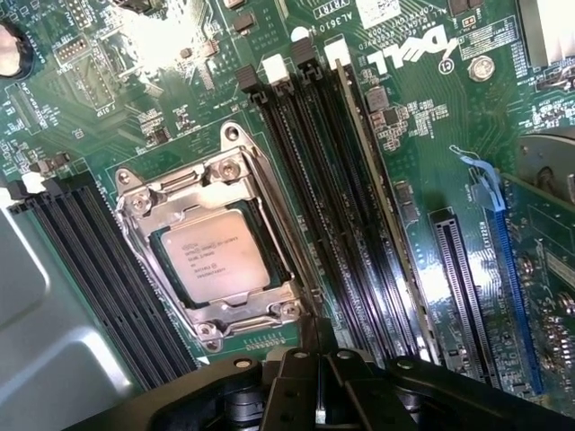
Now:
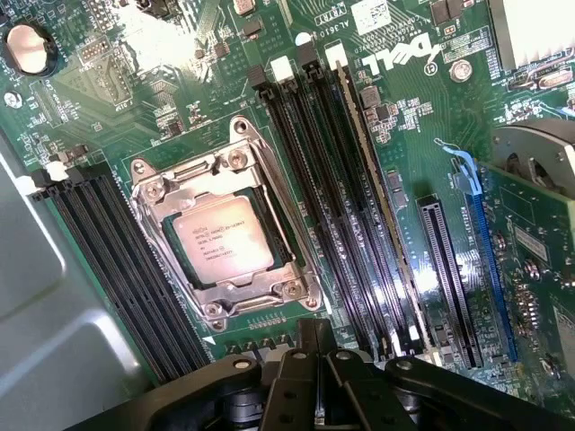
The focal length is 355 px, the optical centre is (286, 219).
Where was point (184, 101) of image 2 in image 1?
[171, 105]
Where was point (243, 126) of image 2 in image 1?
[235, 132]
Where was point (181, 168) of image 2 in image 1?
[169, 178]
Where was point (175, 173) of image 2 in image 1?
[162, 184]
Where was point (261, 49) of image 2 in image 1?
[254, 47]
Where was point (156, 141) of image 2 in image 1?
[142, 149]
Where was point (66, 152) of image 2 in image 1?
[47, 160]
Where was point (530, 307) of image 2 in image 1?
[563, 344]
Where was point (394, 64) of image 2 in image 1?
[404, 61]
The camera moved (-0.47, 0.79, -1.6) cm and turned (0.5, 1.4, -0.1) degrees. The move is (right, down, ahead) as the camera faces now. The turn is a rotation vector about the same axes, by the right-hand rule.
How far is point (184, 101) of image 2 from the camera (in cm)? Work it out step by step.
Match in image 1: (171, 105)
Lens distortion: small
Corrected for the turn = (171, 105) rotated by (-0.5, -1.4, 0.1) degrees = (162, 107)
Shift in x = 162 - 184 = -22 px
Pixels from centre = 162 - 286 = -124 px
Depth = (focal length * move right - pixels from centre * move ahead) / shift = (355 * (-0.47) - (-124) * (-1.6)) / (-22) = (-166.85 - 198.4) / (-22) = -365.25 / (-22) = 16.6 cm
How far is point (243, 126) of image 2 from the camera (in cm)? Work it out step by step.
Match in image 1: (235, 132)
Lens distortion: small
Corrected for the turn = (235, 132) rotated by (-0.5, -1.4, 0.1) degrees = (226, 135)
Shift in x = 226 - 243 = -17 px
Pixels from centre = 226 - 286 = -60 px
Depth = (focal length * move right - pixels from centre * move ahead) / shift = (355 * (-0.47) - (-60) * (-1.6)) / (-17) = (-166.85 - 96) / (-17) = -262.85 / (-17) = 15.5 cm
